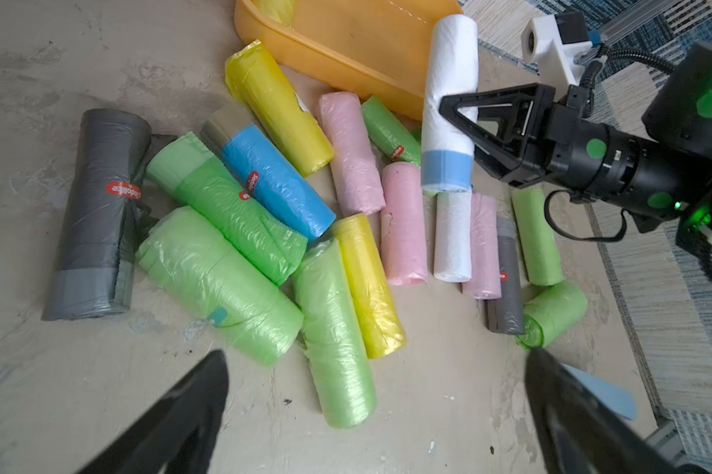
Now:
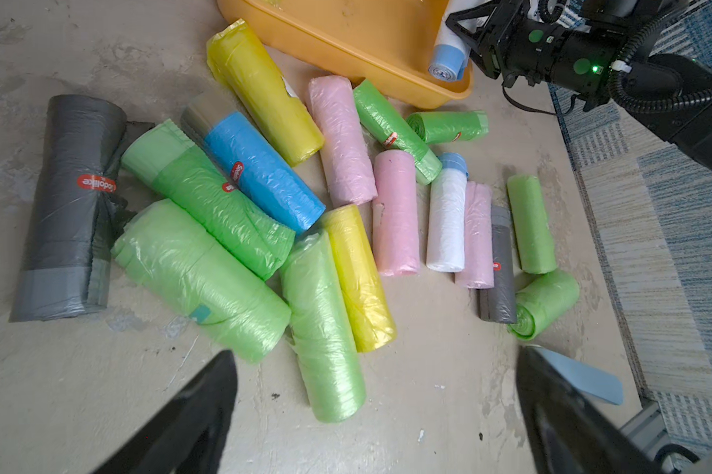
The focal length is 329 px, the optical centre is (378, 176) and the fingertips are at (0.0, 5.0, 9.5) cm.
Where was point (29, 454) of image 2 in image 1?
[53, 451]
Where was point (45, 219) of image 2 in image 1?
[77, 223]
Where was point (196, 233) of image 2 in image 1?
[214, 238]
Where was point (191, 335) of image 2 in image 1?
[207, 339]
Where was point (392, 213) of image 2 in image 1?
[399, 223]
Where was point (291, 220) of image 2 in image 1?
[303, 228]
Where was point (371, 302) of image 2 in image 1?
[381, 309]
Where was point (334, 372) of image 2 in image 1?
[346, 376]
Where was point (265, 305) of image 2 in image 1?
[279, 309]
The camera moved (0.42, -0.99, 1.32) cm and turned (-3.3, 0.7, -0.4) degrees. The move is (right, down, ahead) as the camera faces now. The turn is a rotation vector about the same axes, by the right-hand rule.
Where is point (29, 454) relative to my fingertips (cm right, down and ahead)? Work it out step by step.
Same point in image 1: (53, 451)
Lens distortion: small
Corrected for the turn = (53, 451) rotated by (3.3, -0.7, 0.4) degrees = (58, 421)
Shift in y = 421 − 454 = -33 px
Pixels from centre = 421 − 176 = 245 px
Depth = (focal length × move down − pixels from centre × move ahead) / shift = (329 × (-0.99) − 245 × 1.32) / (-33) = (-325.71 − 323.4) / (-33) = -649.11 / (-33) = 19.7 cm
Right of the camera ≈ -21.0 cm
Down from the camera ≈ 15.8 cm
Offset = (right, down, depth) − fingertips = (-21.0, 15.8, 19.7) − (0.0, 5.0, 9.5) = (-21.0, 10.8, 10.2) cm
Would the fingertips close on that exact spot? no
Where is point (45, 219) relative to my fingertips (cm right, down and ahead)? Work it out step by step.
Same point in image 1: (77, 223)
Lens distortion: small
Corrected for the turn = (77, 223) rotated by (3.3, -0.7, 0.4) degrees = (71, 202)
Shift in x = 71 − 45 = 26 px
Pixels from centre = 71 − 378 = -307 px
Depth = (focal length × move right − pixels from centre × move ahead) / shift = (329 × 0.42 − (-307) × 1.32) / 26 = (138.18 − (-405.24)) / 26 = 543.42 / 26 = 20.9 cm
Right of the camera ≈ -21.3 cm
Down from the camera ≈ 2.6 cm
Offset = (right, down, depth) − fingertips = (-21.3, 2.6, 20.9) − (0.0, 5.0, 9.5) = (-21.3, -2.4, 11.4) cm
Would the fingertips close on that exact spot? no
